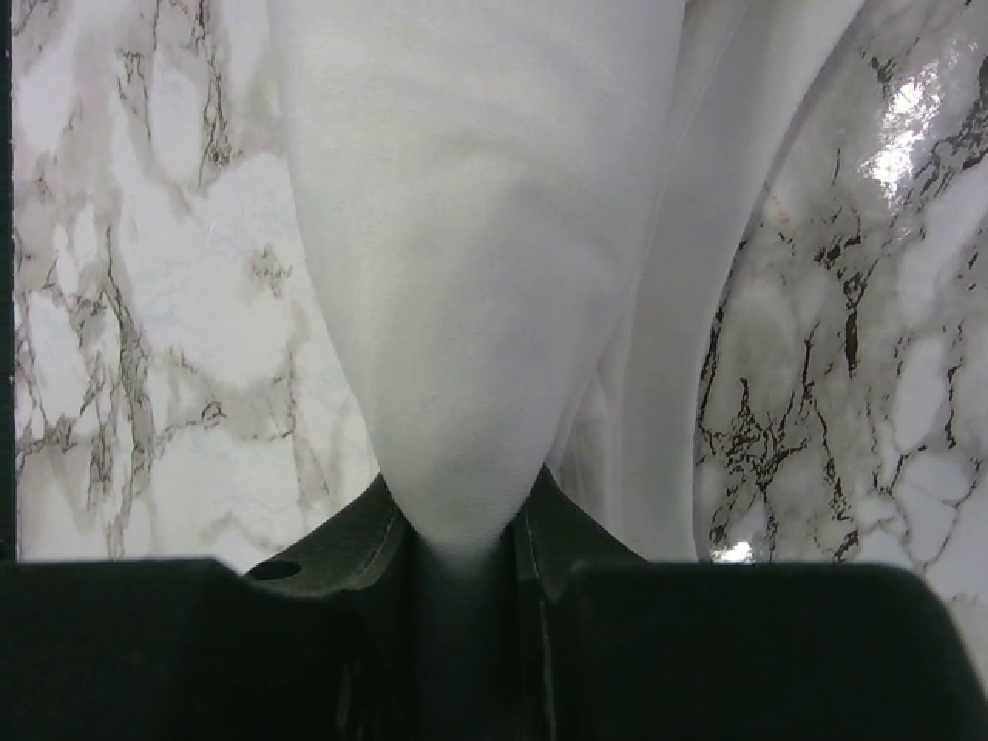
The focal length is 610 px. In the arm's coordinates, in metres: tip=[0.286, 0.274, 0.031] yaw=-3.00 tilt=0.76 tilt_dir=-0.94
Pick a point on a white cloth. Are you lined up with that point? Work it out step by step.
White cloth: pixel (530, 176)
Going straight down, the gripper lands at: (505, 430)
Error right in the image ≈ 0.029 m
Error up in the image ≈ 0.061 m
Image right, in the arm's axes = (cos(yaw), sin(yaw)) = (cos(-3.00), sin(-3.00)) = (-0.990, -0.141)
Image up, in the arm's axes = (-sin(yaw), cos(yaw)) = (0.141, -0.990)
Move = error right × image right + error up × image up = 0.029 × (-0.990, -0.141) + 0.061 × (0.141, -0.990) = (-0.020, -0.064) m
Goal = tip + move = (0.286, 0.274) + (-0.020, -0.064) = (0.266, 0.210) m
Length of the move = √((-0.020)² + (-0.064)²) = 0.067 m
Lined up (within 0.02 m)? 0.067 ≥ 0.02, so no
